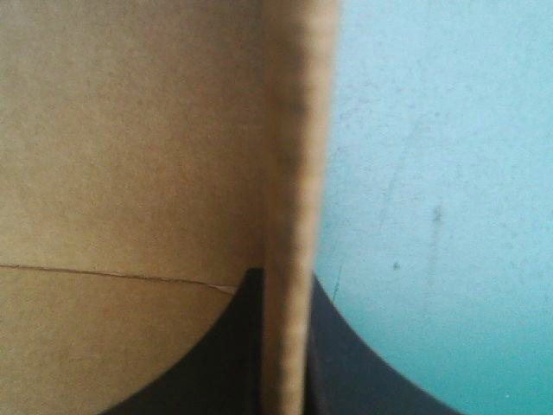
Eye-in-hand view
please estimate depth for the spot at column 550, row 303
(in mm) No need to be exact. approx. 258 millimeters
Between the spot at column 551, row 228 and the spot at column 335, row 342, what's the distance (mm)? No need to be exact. approx. 233 millimeters
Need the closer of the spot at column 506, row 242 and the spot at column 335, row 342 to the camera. the spot at column 335, row 342
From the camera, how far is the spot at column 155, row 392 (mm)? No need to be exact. approx. 64 millimeters
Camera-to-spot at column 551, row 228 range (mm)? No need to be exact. approx. 257 millimeters
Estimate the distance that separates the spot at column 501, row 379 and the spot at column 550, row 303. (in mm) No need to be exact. approx. 55 millimeters
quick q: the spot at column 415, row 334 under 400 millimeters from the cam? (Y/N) Y
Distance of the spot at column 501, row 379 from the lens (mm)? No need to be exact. approx. 260 millimeters
